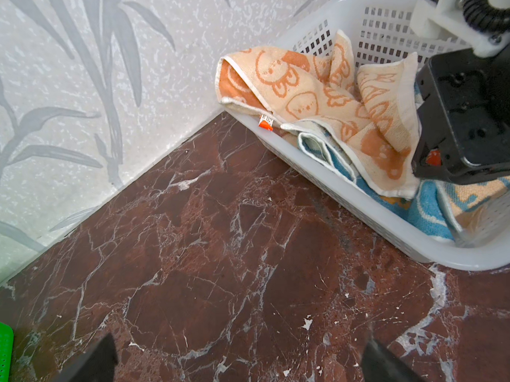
**How far are the pincers' tips from the blue bunny towel at (x=429, y=212)? In metres, please. Tell me briefly.**
That's about 0.196 meters.

